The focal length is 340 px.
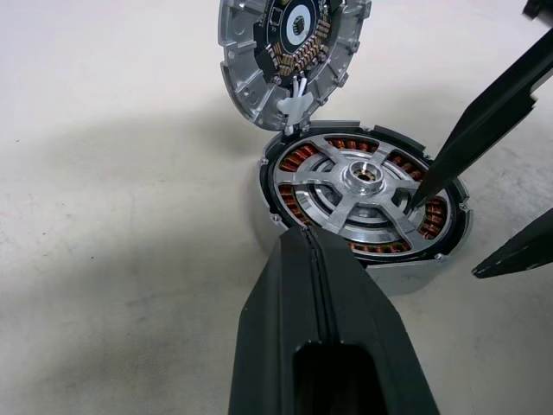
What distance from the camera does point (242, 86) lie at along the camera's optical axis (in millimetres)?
131

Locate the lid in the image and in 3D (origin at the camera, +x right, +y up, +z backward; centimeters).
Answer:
(289,43), at (0.6, 7.2, -14.7)

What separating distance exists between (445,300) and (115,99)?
0.220m

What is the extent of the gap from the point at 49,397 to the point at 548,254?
16.4cm

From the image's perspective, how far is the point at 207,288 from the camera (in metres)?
0.137

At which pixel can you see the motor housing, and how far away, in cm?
(298, 162), 16.1 cm

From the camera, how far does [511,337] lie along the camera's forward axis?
133 mm

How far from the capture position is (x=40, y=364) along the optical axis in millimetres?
113

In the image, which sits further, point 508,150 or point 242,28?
point 508,150

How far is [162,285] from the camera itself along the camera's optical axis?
0.136m

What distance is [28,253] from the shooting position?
14.0 centimetres

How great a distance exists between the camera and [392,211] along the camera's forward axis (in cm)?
14.0

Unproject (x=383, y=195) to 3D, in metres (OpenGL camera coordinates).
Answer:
(0.046, 0.006, -0.145)

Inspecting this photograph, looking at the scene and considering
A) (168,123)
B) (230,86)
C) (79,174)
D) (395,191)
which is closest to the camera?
(230,86)

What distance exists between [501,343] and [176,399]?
4.82 inches

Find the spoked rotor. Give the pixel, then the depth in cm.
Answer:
(358,176), 14.9 cm

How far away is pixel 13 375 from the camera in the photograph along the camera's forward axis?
110 millimetres

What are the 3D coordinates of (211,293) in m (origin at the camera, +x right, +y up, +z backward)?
(-0.026, -0.034, -0.136)

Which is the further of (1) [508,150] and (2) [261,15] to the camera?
(1) [508,150]

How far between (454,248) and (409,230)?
0.058 feet
